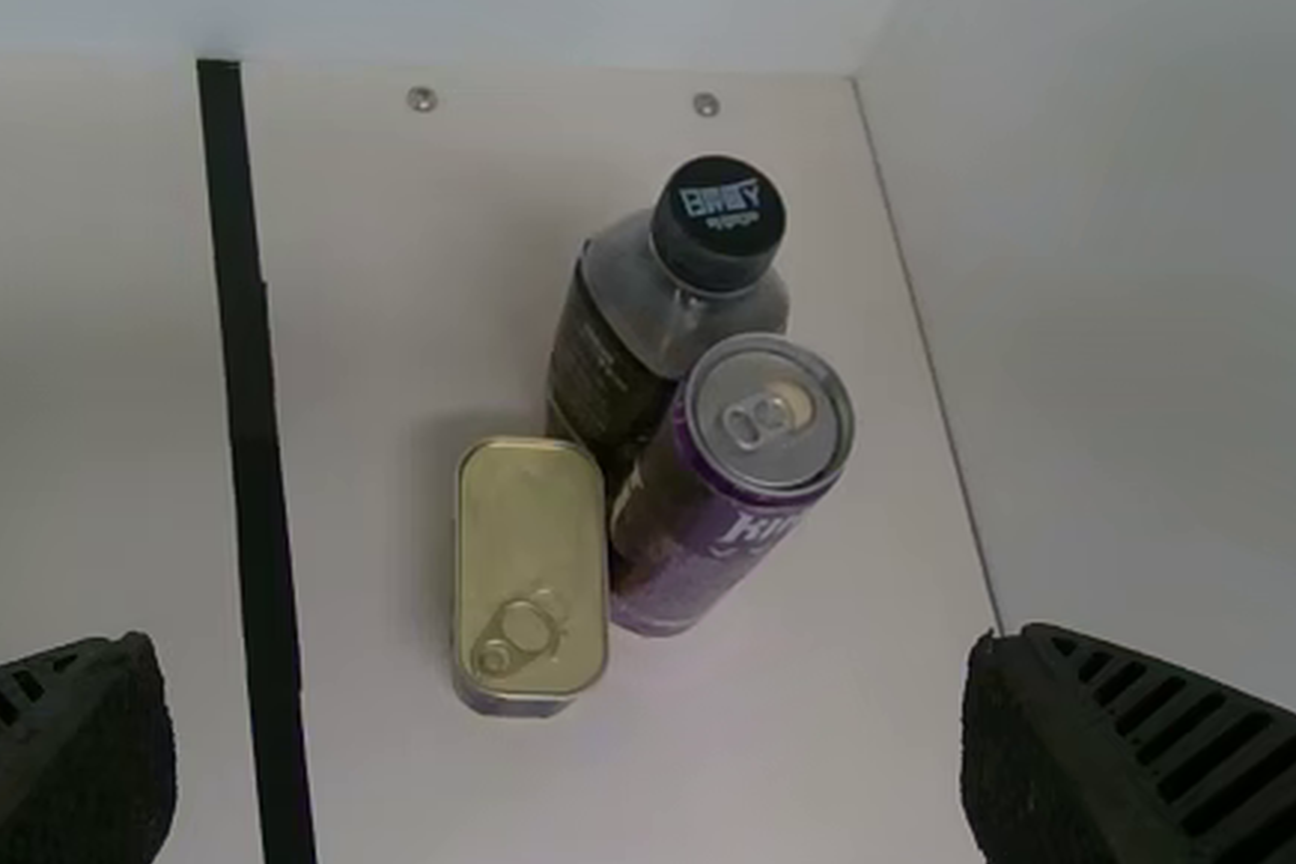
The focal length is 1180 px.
Looking at the tin at (528, 549), how wide is it (m)?
Answer:
About 0.056 m
What is the distance between the camera and the bottle at (668, 311) (m)?
Answer:
About 0.380 m
The tin at (528, 549) — real length (m)?
Answer:
About 0.100 m
Please report the distance between the lens and the tin at (528, 549). (Unit: m)
Answer:
About 0.434 m
Depth reading at the can at (728, 490) (m)?
Answer:
About 0.350 m
